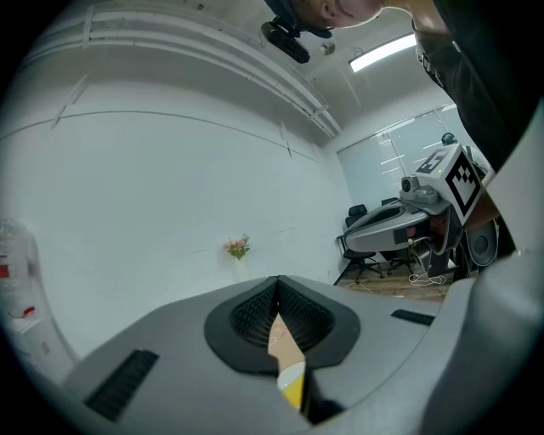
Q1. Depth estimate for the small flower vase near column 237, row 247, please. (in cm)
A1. About 79.1 cm.

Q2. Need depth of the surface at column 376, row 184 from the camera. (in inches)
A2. About 77.2 in.

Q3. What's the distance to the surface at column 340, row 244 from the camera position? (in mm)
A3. About 2107 mm.

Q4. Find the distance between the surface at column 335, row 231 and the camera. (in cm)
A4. About 205.8 cm.

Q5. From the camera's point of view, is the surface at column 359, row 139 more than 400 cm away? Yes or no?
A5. No.

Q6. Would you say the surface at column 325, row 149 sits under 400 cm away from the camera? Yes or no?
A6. Yes.

